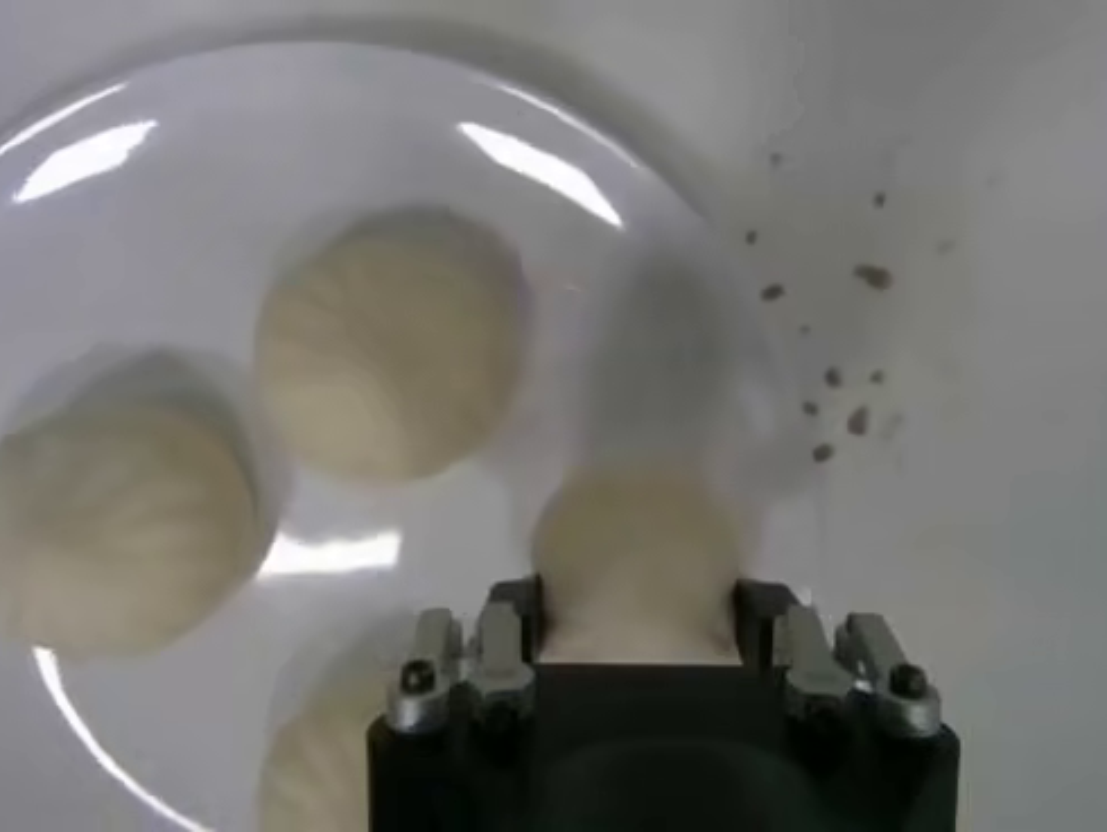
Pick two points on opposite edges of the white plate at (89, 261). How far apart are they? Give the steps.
Physical span ~ 19.8 cm
Edge pixels: (124, 77), (368, 642)
Span in the image = sqrt((368 - 124)**2 + (642 - 77)**2) = 615 px
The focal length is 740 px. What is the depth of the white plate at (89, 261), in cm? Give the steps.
Distance from the camera = focal length * physical span / span in the image = 740 * 19.8 / 615 = 23.8 cm
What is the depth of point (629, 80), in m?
0.27
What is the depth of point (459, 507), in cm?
26.6
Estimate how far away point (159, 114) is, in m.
0.23
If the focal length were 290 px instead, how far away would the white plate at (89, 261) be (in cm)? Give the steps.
Distance from the camera = focal length * physical span / span in the image = 290 * 19.8 / 615 = 9.3 cm
